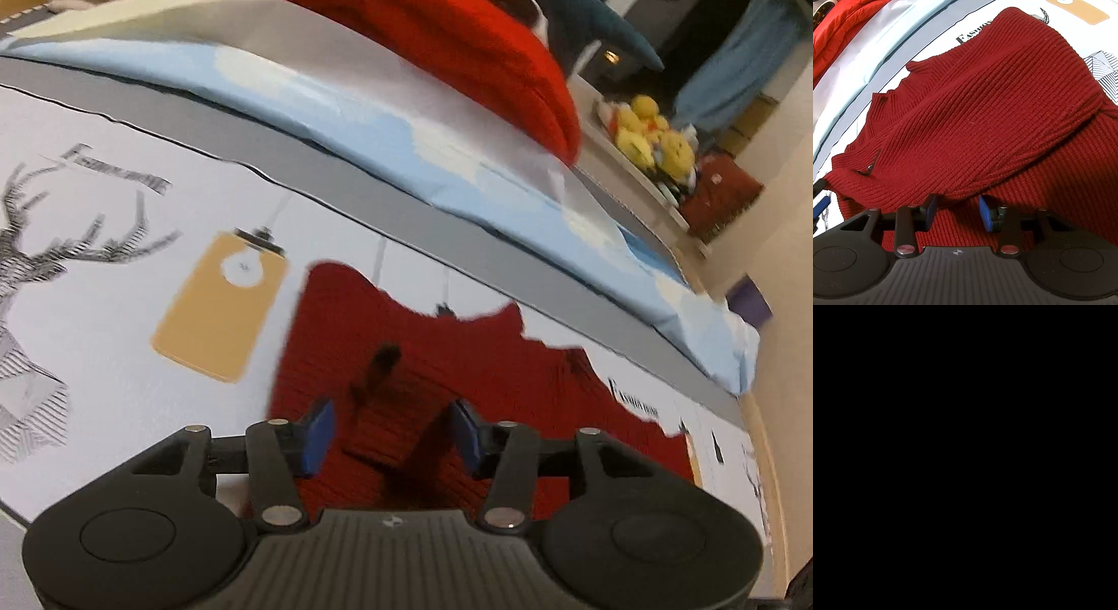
### camera-to-pixel column 912, row 16 minus camera-to-pixel column 1090, row 86?
[a] 263 mm
[b] 178 mm
[a]

### camera-to-dark red ribbed knit sweater @ column 995, row 112 minus camera-to-pixel column 1058, row 171 (millimetres)?
23 mm

### Pixel column 1067, row 71: less than 270 mm from camera?
[a] Yes
[b] No
[a]

### I need to know which of pixel column 1063, row 44 and pixel column 867, row 71 is farther from the camera.
[a] pixel column 1063, row 44
[b] pixel column 867, row 71
[b]

### Pixel column 867, row 71 is how far from pixel column 998, row 187?
[a] 498 mm
[b] 1039 mm
[c] 239 mm
[d] 2167 mm
[a]

### Depth to pixel column 998, row 187, please.
[a] 455 mm
[b] 157 mm
[c] 267 mm
[d] 92 mm
[b]

